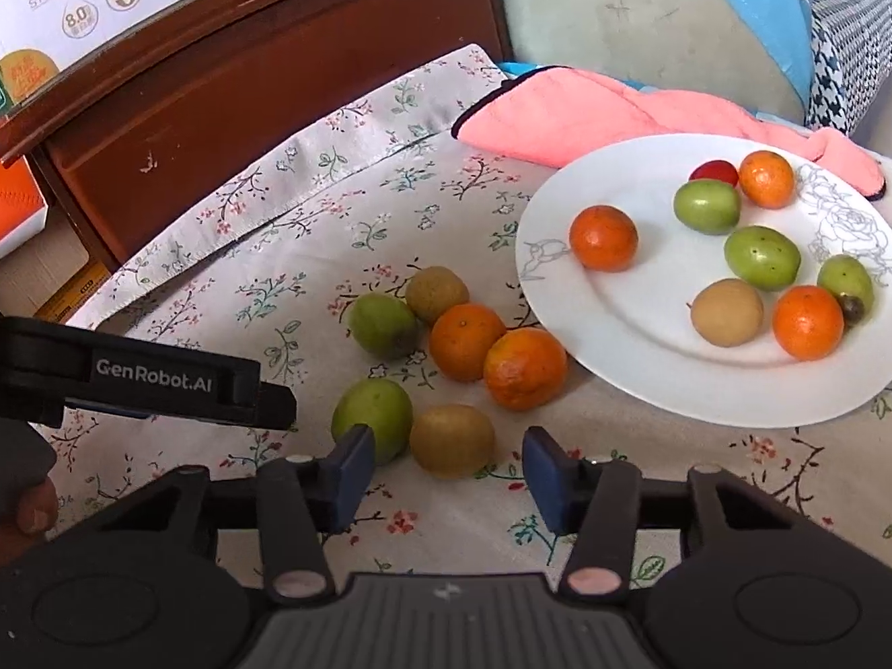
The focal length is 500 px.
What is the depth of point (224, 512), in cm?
8.1
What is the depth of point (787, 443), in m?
0.145
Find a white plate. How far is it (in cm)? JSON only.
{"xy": [626, 326], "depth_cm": 19.5}
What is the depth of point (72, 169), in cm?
28.0
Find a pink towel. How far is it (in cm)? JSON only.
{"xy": [547, 116], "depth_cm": 31.4}
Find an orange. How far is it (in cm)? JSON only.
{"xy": [525, 371], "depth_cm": 17.4}
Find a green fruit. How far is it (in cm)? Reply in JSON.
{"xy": [761, 256], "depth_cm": 18.1}
